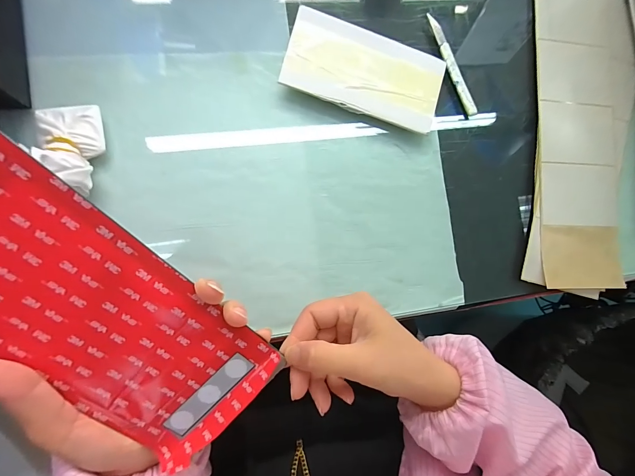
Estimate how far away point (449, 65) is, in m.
0.328
